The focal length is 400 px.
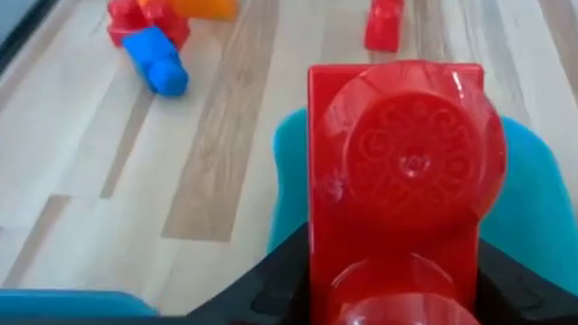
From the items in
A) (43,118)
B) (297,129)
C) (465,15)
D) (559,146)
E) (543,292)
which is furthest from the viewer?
(465,15)

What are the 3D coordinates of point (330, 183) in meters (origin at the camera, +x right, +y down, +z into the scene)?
(0.007, 0.004, 0.068)

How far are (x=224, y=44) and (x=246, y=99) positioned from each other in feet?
0.245

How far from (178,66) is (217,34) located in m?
0.076

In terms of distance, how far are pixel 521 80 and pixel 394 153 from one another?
325 mm

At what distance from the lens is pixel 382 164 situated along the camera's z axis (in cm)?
6.2

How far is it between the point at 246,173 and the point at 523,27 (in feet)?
0.995

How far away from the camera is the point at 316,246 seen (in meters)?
0.074

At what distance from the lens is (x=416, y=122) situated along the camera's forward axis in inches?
2.41

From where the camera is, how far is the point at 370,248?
7.2 cm

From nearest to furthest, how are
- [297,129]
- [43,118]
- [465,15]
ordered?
1. [297,129]
2. [43,118]
3. [465,15]

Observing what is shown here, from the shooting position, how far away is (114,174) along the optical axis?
0.978ft

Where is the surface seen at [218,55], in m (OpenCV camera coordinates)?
(-0.063, -0.097, 0.366)

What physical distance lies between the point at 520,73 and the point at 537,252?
204 mm

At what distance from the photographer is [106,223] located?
27.5 centimetres

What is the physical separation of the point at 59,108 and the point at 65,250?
0.432 ft

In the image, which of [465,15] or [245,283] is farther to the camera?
[465,15]

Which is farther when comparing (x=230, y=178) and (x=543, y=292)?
(x=230, y=178)

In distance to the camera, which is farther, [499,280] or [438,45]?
[438,45]

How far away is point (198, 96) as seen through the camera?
33.7 cm

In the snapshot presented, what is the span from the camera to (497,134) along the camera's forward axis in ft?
0.209

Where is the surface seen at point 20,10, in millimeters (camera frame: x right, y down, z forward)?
(-270, -154, 430)

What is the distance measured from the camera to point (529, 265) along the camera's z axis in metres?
0.187
